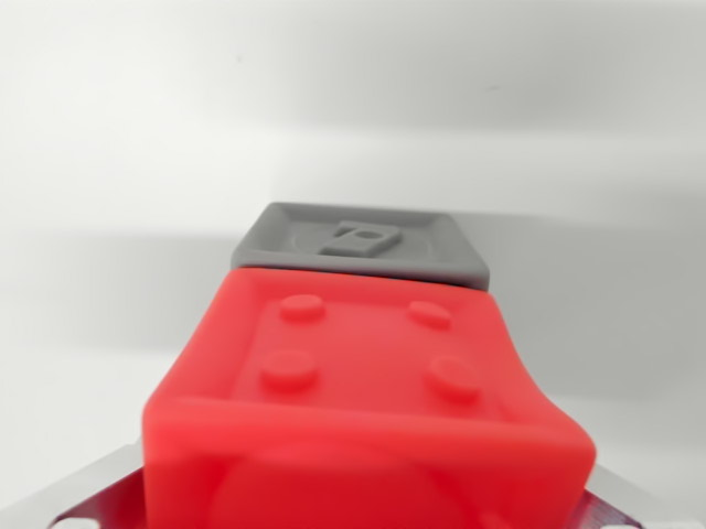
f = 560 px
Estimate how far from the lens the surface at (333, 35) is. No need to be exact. around 6 inches
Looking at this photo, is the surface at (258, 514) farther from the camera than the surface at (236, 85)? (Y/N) N
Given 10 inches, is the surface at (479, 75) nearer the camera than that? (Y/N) Y
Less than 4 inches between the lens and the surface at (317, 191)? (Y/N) N
